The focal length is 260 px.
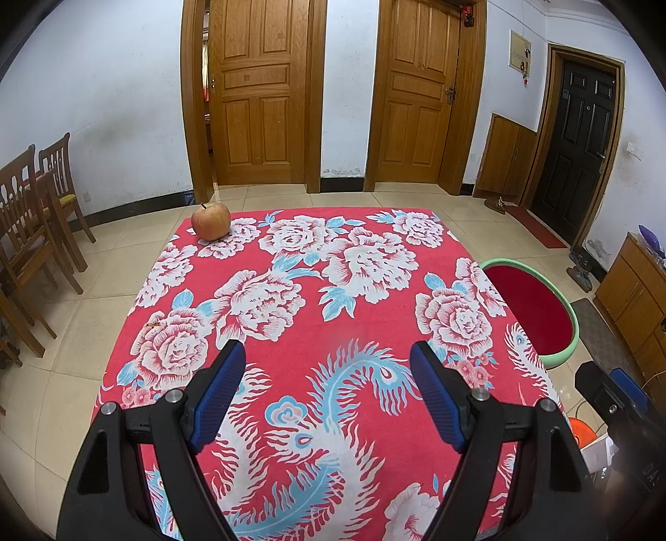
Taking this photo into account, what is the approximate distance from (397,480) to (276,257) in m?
0.33

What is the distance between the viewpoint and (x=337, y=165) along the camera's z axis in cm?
181.2

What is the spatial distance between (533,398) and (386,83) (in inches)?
78.89

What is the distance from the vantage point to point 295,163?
1927mm

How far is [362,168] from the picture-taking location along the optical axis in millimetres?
1864

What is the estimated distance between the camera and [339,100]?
1470 mm

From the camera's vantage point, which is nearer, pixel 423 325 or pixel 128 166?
pixel 423 325

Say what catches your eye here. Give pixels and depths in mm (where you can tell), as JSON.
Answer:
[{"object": "apple", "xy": [210, 223], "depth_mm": 382}, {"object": "red floral cloth", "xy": [316, 300], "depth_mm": 319}, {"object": "dark door", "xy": [583, 137]}]

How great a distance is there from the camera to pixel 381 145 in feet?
6.40

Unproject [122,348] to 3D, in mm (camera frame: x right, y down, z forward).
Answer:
(-259, 92, 232)

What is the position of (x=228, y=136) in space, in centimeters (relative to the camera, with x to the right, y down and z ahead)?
(-82.6, -113.4, 175.4)

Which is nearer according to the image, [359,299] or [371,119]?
[359,299]

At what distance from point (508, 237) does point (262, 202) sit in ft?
6.20

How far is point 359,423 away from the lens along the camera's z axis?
202 millimetres

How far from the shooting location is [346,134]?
1.66 metres

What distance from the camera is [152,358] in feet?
0.76

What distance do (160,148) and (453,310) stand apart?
201.4cm
